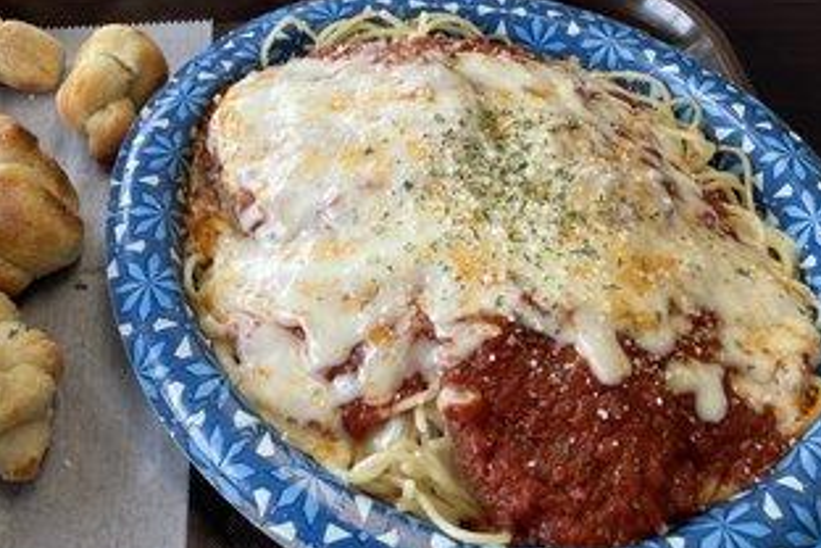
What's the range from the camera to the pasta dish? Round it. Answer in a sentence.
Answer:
It's roughly 21 in from the lens.
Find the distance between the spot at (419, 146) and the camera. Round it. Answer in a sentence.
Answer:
The spot at (419, 146) sits about 23 in away.
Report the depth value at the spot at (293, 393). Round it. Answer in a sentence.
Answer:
The camera is 21 in from the spot at (293, 393).
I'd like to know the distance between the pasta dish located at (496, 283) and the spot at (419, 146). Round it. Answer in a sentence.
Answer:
The distance is about 2 in.
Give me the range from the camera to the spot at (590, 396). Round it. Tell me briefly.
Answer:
Roughly 21 in from the viewpoint.
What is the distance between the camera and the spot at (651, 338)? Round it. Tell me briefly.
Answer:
Roughly 21 in.
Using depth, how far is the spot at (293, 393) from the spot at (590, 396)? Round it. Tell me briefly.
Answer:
Around 4 in, point to point.
